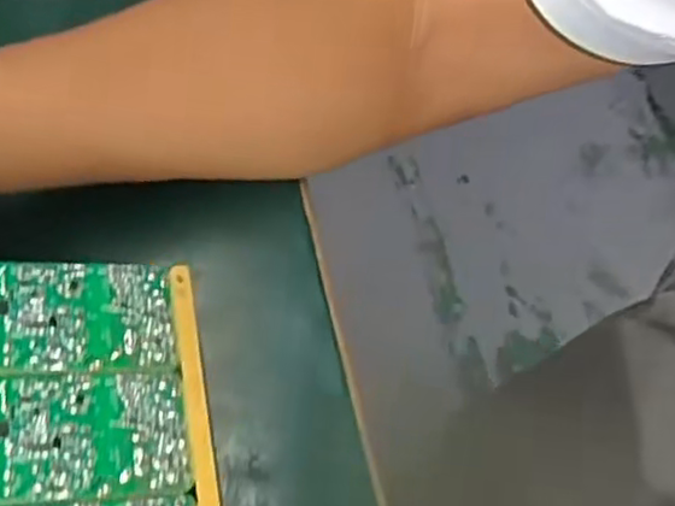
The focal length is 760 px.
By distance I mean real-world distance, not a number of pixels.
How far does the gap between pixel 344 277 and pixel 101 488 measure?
0.946m

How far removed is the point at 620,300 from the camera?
1.216 meters

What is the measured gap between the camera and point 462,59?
30.1 centimetres

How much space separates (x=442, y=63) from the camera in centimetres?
30.1

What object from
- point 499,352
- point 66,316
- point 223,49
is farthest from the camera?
point 499,352

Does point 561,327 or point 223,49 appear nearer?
point 223,49

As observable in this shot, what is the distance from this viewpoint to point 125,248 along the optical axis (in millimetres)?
286

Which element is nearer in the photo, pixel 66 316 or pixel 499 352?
pixel 66 316

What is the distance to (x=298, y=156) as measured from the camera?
12.04 inches

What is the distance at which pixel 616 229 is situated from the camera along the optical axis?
48.97 inches

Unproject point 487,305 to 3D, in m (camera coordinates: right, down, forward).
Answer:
(0.213, 0.077, 1.181)

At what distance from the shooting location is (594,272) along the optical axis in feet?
4.014

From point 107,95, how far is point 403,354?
919mm

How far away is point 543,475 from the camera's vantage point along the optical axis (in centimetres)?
42.9

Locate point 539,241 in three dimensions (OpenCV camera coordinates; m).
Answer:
(0.294, -0.017, 1.218)

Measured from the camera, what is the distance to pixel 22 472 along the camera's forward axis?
198 mm

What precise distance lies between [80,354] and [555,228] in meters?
1.080

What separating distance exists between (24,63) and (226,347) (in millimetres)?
121

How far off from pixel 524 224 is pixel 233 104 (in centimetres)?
98.5

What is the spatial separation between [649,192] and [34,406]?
3.861 feet

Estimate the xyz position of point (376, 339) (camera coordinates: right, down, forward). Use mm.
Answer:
(51, 125, 1132)

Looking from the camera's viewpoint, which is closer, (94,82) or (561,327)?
(94,82)

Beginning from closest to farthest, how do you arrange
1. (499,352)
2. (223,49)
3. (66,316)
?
(66,316)
(223,49)
(499,352)
